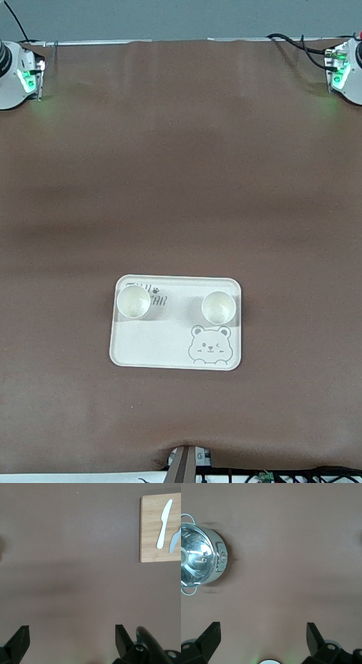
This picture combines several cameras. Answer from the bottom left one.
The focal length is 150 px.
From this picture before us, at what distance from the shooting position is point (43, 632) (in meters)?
0.641

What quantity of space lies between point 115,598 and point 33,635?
1.328 feet

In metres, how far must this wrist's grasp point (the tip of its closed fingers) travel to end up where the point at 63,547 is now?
0.444

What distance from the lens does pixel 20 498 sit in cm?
52.4

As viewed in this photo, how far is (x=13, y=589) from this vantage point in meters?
0.596

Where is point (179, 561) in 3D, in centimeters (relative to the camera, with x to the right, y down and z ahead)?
(34.7, -4.8, 59.1)

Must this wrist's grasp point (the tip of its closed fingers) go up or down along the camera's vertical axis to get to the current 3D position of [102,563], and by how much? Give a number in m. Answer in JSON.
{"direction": "up", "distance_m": 0.100}

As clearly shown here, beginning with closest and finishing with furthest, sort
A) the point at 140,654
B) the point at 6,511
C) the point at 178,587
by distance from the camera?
1. the point at 140,654
2. the point at 6,511
3. the point at 178,587

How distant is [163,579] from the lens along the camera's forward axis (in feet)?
1.985

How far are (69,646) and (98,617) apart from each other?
195 millimetres

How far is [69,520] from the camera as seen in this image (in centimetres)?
54.7

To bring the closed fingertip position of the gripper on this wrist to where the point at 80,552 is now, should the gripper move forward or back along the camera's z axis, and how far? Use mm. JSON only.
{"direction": "forward", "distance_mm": 410}

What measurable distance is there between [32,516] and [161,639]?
0.748 meters

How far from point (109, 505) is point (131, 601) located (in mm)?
390

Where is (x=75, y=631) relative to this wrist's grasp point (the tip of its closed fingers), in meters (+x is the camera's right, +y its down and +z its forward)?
(-0.048, 0.195, 0.481)

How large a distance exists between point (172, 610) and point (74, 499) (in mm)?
605

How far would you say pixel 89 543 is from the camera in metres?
0.567

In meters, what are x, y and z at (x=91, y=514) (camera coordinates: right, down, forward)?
(0.002, -0.219, 0.545)

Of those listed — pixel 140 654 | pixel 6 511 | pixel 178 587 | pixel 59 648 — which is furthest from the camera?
pixel 59 648

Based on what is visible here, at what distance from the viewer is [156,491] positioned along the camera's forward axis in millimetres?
535

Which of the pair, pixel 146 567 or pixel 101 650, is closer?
pixel 146 567

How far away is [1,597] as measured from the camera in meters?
0.601

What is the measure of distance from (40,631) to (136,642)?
61.8 cm

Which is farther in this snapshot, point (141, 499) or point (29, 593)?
point (29, 593)

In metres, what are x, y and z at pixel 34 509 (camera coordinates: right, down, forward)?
(-0.209, -0.241, 0.534)

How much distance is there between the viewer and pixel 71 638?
650 mm
